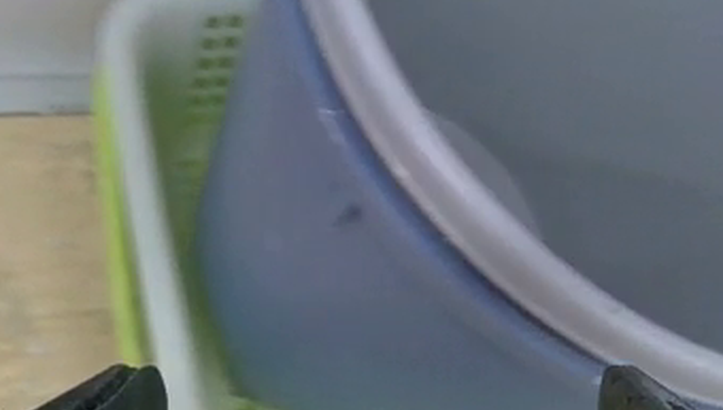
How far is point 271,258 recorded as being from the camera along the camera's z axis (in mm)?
320

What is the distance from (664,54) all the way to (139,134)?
0.224 m

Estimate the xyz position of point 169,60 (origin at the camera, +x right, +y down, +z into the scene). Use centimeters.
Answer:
(-8.9, -6.7, 43.7)

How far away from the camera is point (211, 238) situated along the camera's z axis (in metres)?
0.391

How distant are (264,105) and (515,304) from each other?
11.7 centimetres

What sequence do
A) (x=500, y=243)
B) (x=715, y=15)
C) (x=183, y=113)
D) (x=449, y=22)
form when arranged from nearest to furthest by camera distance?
(x=500, y=243) < (x=715, y=15) < (x=449, y=22) < (x=183, y=113)

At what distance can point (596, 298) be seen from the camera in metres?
0.188

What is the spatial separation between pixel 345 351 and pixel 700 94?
18.7 centimetres

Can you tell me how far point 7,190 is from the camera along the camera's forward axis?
18.46 inches

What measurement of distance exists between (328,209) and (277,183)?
0.046 meters

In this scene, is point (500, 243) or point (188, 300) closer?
point (500, 243)

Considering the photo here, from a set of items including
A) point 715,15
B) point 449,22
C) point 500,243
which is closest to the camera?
point 500,243

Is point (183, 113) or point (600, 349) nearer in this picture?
point (600, 349)

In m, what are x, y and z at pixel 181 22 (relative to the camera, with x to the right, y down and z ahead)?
(-0.081, -0.083, 0.426)

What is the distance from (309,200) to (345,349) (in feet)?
0.214

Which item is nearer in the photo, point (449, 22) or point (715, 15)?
point (715, 15)

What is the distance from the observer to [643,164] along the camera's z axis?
15.75 inches

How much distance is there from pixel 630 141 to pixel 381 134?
241mm

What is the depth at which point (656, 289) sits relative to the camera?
0.385m

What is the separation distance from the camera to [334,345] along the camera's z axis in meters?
0.311

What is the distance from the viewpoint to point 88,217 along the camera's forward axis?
47.6 centimetres

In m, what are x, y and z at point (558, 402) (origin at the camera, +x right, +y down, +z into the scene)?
(0.054, 0.054, 0.245)

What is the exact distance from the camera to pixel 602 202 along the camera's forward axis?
42.4 centimetres
